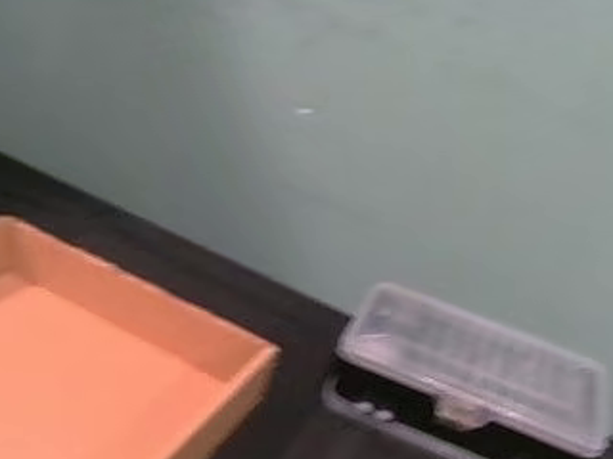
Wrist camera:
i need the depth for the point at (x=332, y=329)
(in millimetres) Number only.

534

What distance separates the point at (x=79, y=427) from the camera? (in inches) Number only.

15.2

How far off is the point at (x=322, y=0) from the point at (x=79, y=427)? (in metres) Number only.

0.528

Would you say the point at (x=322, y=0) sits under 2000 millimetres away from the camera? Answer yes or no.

Yes

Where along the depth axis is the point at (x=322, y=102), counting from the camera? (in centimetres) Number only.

80.9

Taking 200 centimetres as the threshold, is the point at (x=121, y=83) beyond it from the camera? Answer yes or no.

No

